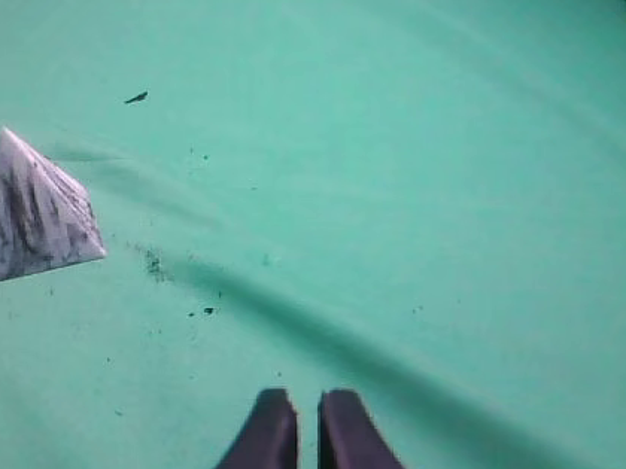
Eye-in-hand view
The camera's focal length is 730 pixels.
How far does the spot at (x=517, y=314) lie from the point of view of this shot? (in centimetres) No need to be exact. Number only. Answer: 32
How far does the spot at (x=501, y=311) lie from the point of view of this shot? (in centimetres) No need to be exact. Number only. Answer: 32
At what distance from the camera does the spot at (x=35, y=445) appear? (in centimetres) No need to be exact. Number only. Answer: 26
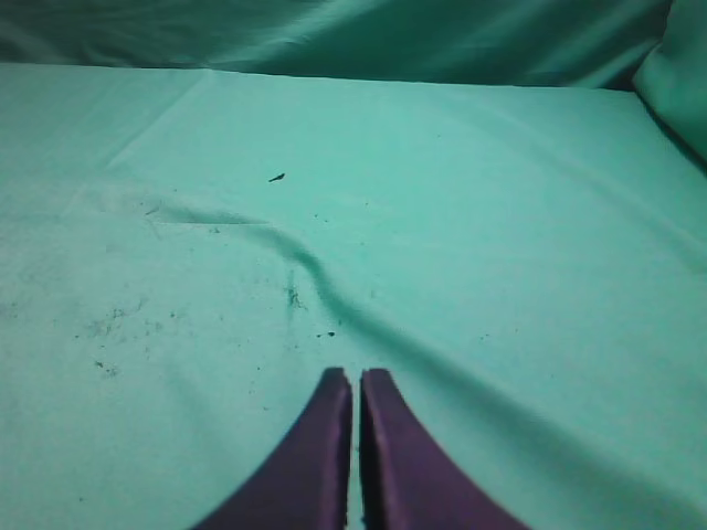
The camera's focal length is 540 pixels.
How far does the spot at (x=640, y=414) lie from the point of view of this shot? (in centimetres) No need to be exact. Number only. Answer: 28
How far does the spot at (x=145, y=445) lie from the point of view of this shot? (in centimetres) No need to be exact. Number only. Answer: 26
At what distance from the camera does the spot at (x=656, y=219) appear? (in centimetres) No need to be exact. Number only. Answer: 42
